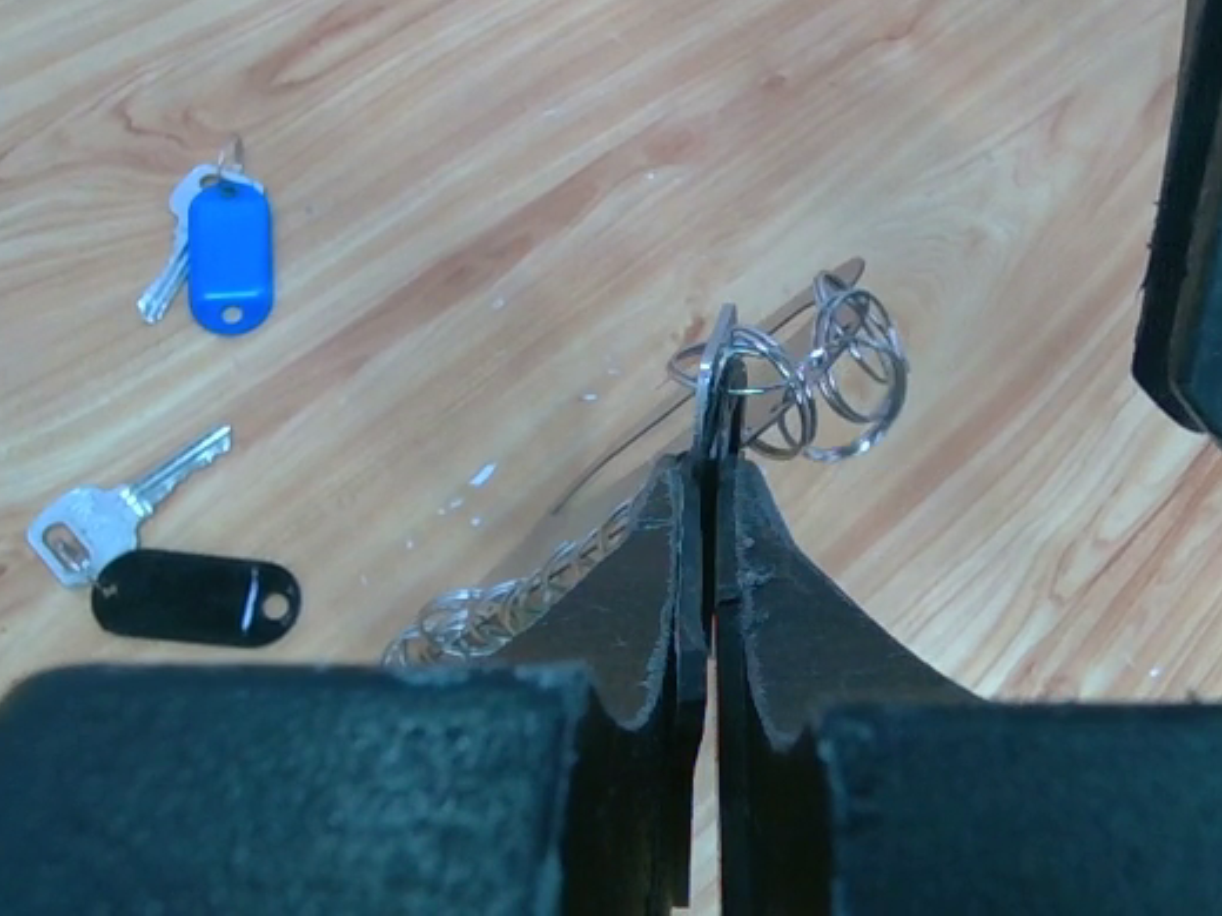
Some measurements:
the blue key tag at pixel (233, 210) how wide 0.022 metres.
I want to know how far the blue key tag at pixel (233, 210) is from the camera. 0.296 metres.
